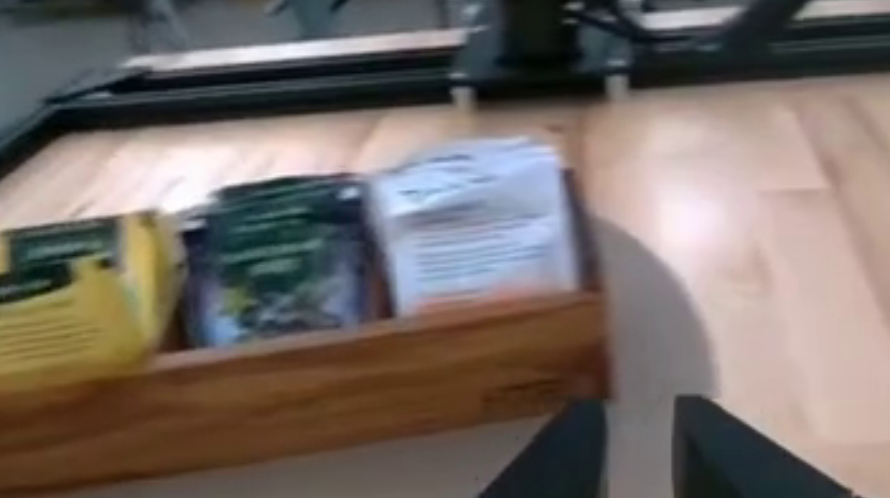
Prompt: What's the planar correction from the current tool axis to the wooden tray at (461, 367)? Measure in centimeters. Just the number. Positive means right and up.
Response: [-4.7, -6.7]

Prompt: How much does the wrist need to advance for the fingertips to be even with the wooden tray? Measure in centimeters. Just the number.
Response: 16.7

